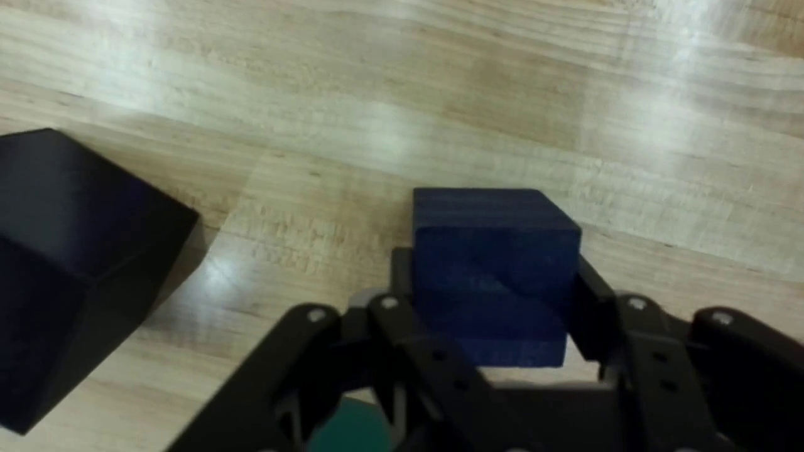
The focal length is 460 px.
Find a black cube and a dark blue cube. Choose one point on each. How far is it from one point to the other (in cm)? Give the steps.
Black cube: at (96, 230), depth ~ 14.8 cm
Dark blue cube: at (495, 236), depth ~ 14.1 cm
Difference in the image plane ~ 12.7 cm
Depth difference = 14.8 - 14.1 = 0.7 cm
Straight-line distance = sqrt(difference in the image plane**2 + depth difference**2) = sqrt(12.7**2 + 0.7**2) = 12.7 cm
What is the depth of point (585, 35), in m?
0.17
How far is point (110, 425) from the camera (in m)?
0.23
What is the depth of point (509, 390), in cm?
9.3
